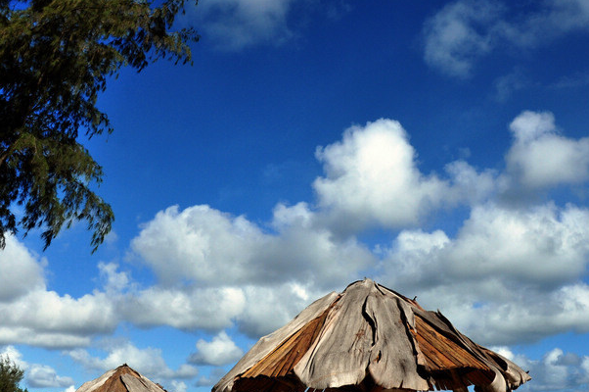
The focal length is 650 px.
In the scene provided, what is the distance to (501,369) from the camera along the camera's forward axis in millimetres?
4826

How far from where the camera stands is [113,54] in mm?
19501

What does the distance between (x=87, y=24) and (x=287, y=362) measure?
1588cm

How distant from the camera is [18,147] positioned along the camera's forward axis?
17.3m

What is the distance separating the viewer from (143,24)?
1998 centimetres

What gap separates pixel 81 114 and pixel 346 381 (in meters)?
18.3

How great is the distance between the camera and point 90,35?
19.1m

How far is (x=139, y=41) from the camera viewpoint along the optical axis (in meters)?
20.8

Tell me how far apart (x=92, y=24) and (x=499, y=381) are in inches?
654

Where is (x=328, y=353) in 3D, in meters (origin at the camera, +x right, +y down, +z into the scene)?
(0.24, 1.12, 4.53)

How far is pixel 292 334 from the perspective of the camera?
510 cm

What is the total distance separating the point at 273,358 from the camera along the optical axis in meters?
4.84

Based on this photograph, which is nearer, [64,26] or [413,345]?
[413,345]

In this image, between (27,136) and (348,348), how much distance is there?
49.5 feet

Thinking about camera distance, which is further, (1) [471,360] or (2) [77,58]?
(2) [77,58]

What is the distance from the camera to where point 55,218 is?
756 inches

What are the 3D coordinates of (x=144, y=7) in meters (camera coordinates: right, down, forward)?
(-4.46, -5.56, 19.70)

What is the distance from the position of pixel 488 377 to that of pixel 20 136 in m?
16.0

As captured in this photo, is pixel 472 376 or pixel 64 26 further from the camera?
pixel 64 26

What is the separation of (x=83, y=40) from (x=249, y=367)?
53.4 ft

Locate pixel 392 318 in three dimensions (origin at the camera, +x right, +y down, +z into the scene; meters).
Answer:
(0.76, 0.94, 4.92)
